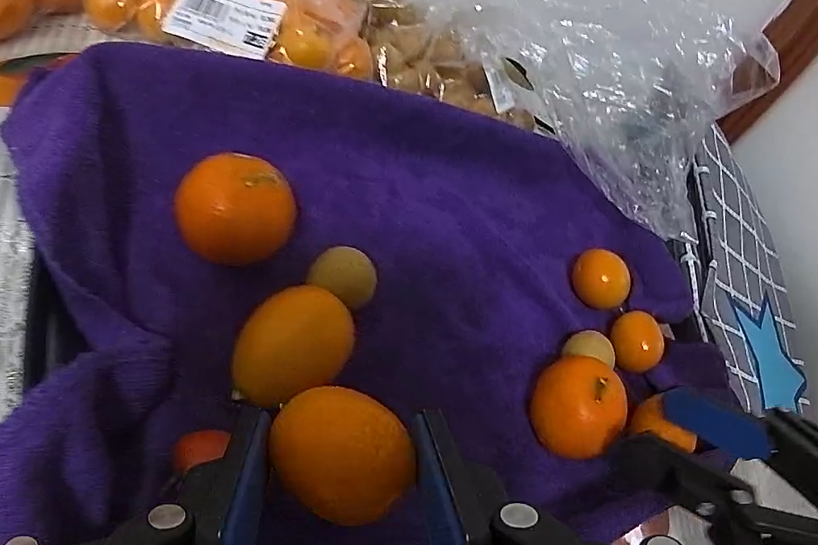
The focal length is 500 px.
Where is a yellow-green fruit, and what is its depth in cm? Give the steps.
Location: (341, 269)
Edge pixels: (318, 257), (375, 291)
Apparent span = sqrt((375 - 318)^2 + (291 - 257)^2) = 66 px
Actual span: about 2.4 cm
Depth = focal length * actual span / apparent span = 500 * 2.4 / 66 = 18.2 cm
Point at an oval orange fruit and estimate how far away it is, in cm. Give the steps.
Location: (337, 447)
Edge pixels: (288, 402), (393, 502)
Apparent span = sqrt((393 - 288)^2 + (502 - 402)^2) = 145 px
Actual span: about 3.4 cm
Depth = focal length * actual span / apparent span = 500 * 3.4 / 145 = 11.7 cm
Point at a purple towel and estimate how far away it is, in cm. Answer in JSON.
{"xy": [471, 214], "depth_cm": 24.5}
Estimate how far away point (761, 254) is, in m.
0.378
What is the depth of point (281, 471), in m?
0.112
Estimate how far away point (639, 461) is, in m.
0.147
